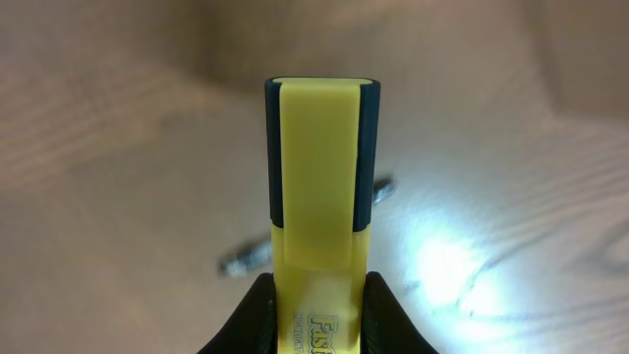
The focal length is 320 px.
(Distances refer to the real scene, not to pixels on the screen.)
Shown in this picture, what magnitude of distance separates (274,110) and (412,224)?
7.69 inches

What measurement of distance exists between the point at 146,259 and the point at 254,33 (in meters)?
0.18

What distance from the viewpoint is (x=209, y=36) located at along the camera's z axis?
20.8 cm

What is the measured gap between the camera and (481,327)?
0.841 feet

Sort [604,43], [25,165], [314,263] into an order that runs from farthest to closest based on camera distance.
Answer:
[25,165], [604,43], [314,263]

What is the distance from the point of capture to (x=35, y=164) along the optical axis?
0.752 ft

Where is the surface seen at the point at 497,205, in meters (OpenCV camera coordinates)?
(0.132, 0.020, 0.232)

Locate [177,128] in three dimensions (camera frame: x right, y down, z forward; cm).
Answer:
(-9.7, -3.4, 22.2)

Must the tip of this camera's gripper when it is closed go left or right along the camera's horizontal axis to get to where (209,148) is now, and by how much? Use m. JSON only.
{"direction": "left", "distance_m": 0.075}

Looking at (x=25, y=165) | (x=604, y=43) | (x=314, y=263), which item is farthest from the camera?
(x=25, y=165)

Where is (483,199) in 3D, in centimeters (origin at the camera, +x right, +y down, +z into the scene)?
(12.1, 1.6, 23.2)

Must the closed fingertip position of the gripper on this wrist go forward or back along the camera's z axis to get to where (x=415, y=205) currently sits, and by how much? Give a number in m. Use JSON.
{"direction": "forward", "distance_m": 0.138}

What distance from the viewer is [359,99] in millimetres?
61

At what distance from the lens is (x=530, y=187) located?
0.23m

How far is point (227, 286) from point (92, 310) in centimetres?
11.4

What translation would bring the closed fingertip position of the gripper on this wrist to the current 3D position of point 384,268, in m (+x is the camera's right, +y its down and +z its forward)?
(0.053, 0.037, 0.150)

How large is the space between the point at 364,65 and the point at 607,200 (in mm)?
204

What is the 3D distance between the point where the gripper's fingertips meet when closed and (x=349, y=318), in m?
0.02

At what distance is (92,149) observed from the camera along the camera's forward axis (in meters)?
0.23

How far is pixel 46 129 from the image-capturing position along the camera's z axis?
0.22m

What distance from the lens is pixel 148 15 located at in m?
0.20

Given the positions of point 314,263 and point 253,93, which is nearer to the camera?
point 314,263

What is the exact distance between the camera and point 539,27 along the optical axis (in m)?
0.20

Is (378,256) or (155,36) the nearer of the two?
(155,36)

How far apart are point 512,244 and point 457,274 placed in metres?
0.05

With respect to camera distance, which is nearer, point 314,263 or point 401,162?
point 314,263
